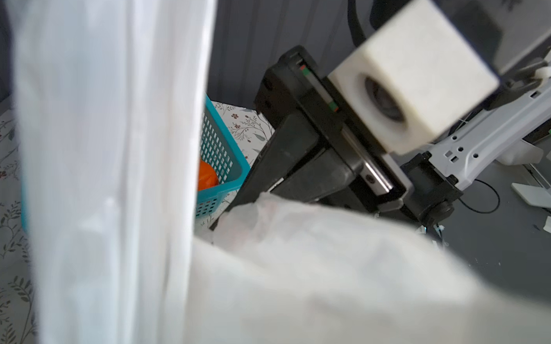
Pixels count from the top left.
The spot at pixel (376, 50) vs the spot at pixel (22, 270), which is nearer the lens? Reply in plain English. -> The spot at pixel (376, 50), it seems.
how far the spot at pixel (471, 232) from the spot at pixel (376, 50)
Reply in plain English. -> About 25.2 inches apart.
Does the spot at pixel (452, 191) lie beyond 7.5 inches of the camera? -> Yes.
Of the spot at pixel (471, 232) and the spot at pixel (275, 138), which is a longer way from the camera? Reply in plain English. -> The spot at pixel (471, 232) lies farther out.
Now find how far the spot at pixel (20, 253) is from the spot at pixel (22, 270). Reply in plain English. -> I'd say 0.9 inches.
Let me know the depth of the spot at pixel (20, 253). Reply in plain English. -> That's 12.2 inches.
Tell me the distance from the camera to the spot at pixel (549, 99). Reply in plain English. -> Close to 13.3 inches.
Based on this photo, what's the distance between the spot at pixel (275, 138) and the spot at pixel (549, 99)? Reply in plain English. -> Roughly 15.0 inches.
